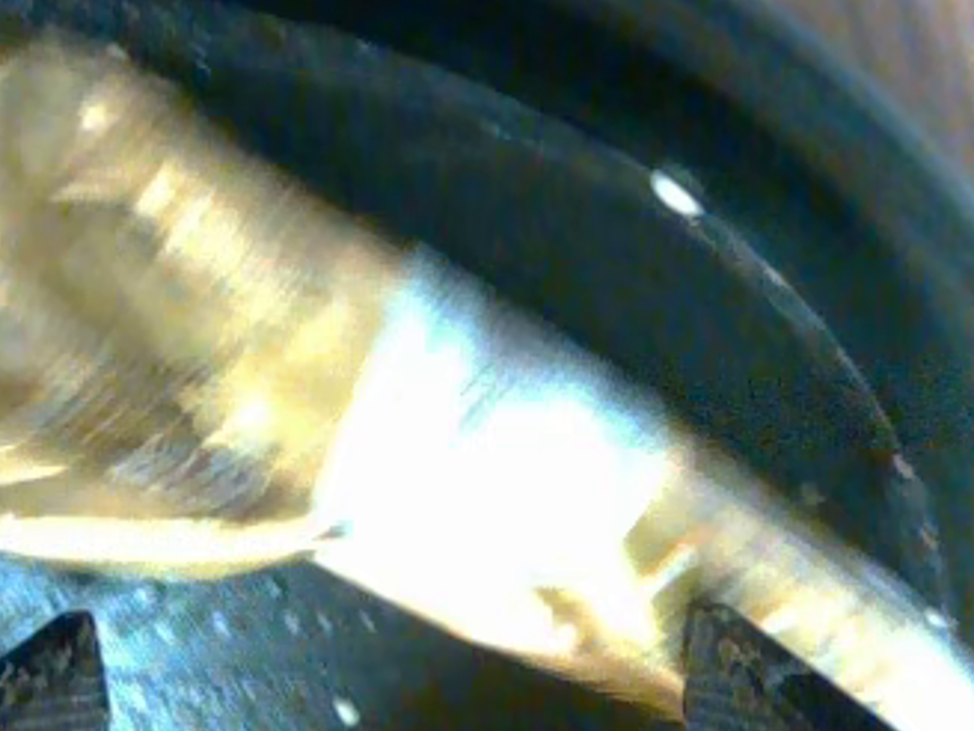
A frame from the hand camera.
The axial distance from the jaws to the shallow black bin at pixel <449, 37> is 2.8cm.
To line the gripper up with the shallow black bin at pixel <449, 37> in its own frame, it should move 0.6cm to the right and 5.5cm up.
